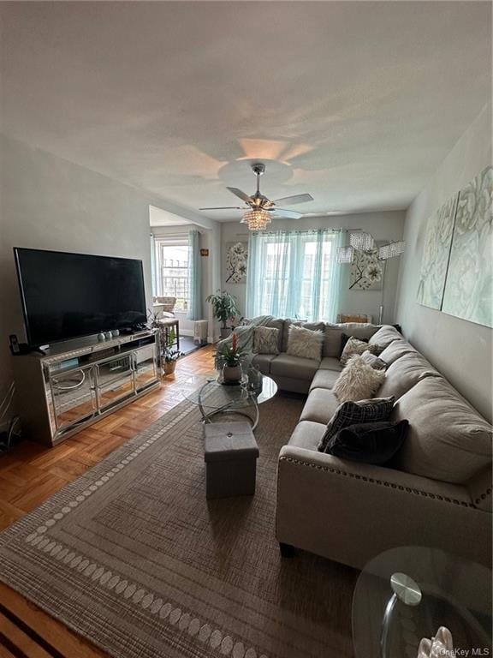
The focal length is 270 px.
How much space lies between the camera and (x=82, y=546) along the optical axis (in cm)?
149

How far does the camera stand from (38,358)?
219 centimetres

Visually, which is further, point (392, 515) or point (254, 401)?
point (254, 401)

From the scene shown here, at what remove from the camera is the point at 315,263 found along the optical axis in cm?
514

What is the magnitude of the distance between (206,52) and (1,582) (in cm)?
279

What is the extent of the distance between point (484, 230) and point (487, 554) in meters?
1.61

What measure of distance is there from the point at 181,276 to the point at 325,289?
343cm

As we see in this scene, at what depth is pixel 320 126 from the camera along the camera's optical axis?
2016 millimetres

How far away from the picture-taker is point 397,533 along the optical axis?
1192 mm

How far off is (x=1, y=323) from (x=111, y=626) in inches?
91.1

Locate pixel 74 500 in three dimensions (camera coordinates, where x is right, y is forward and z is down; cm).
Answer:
(-112, 179, 112)

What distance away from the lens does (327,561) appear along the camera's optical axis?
144cm

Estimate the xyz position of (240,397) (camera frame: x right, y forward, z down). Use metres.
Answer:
(-0.06, 2.46, 0.62)

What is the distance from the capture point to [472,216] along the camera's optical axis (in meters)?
1.77

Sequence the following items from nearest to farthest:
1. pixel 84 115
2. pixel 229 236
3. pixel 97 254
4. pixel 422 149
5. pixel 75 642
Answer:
pixel 75 642 → pixel 84 115 → pixel 422 149 → pixel 97 254 → pixel 229 236

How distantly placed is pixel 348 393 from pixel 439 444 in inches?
39.5

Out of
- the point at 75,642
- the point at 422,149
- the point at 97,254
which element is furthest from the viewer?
the point at 97,254

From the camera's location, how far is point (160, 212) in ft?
14.9

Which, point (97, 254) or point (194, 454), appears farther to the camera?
point (97, 254)

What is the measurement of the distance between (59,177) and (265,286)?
3.70 metres

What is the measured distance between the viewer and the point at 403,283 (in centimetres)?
407

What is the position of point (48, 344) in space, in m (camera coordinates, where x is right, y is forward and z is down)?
(-1.77, 2.43, 0.14)
